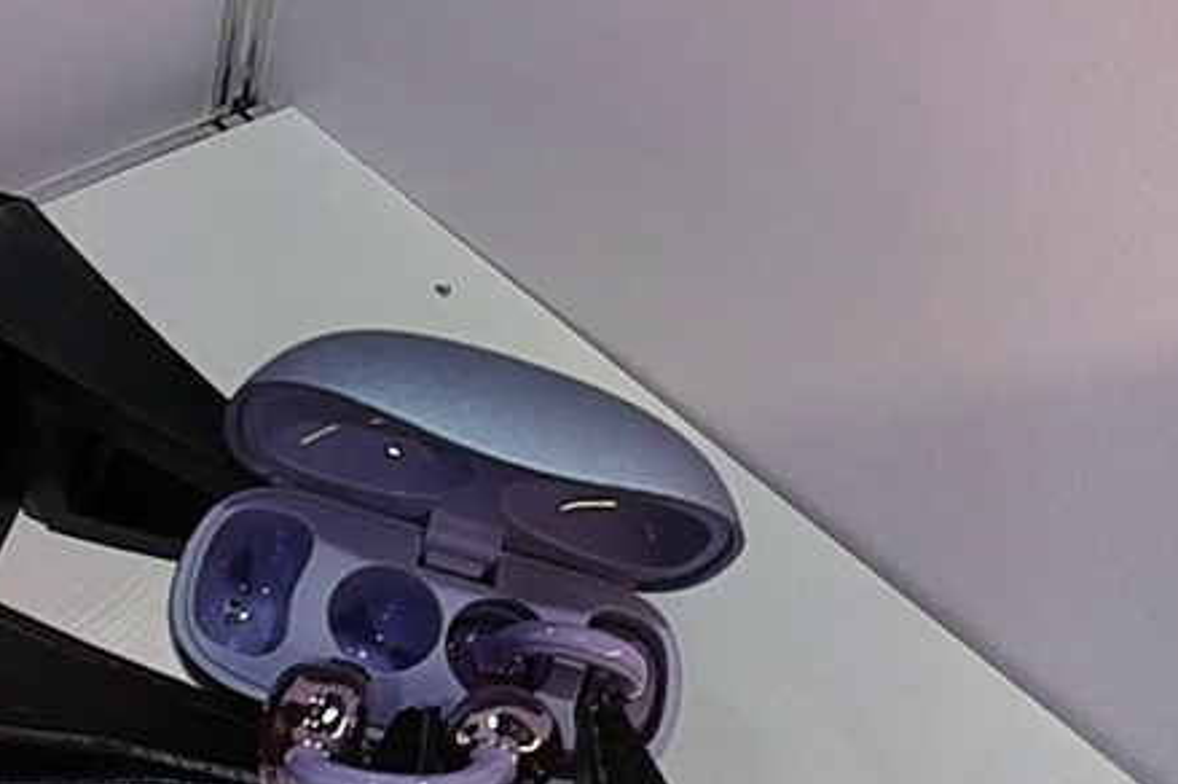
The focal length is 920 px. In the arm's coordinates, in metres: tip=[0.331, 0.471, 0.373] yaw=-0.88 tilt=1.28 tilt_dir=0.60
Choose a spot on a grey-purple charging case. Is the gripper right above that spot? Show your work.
Grey-purple charging case: at (457, 490)
Going straight down, the gripper lands at: (505, 746)
Offset right in the picture ≈ -0.009 m
Offset up in the picture ≈ 0.027 m
Picture right, in the arm's axes = (cos(yaw), sin(yaw)) = (cos(-0.88), sin(-0.88)) = (0.637, -0.771)
Picture up, in the arm's axes = (-sin(yaw), cos(yaw)) = (0.771, 0.637)
Move = offset right × picture right + offset up × picture up = -0.009 × (0.637, -0.771) + 0.027 × (0.771, 0.637) = (0.015, 0.024) m
Target = tip + move = (0.331, 0.471) + (0.015, 0.024) = (0.346, 0.495) m
Distance to move = √(0.015² + 0.024²) = 0.028 m
Lined up (within 0.02 m)? 0.028 ≥ 0.02, so no
